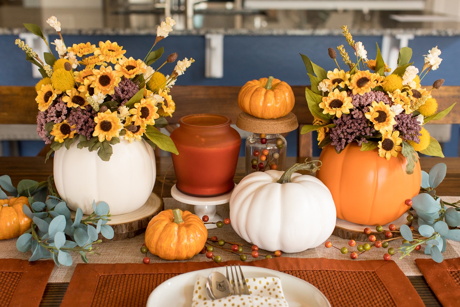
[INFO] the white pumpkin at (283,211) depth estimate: 102.2 cm
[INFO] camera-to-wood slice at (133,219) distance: 110.7 cm
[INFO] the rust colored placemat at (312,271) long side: 51.8 cm
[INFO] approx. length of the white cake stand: 10.2 cm
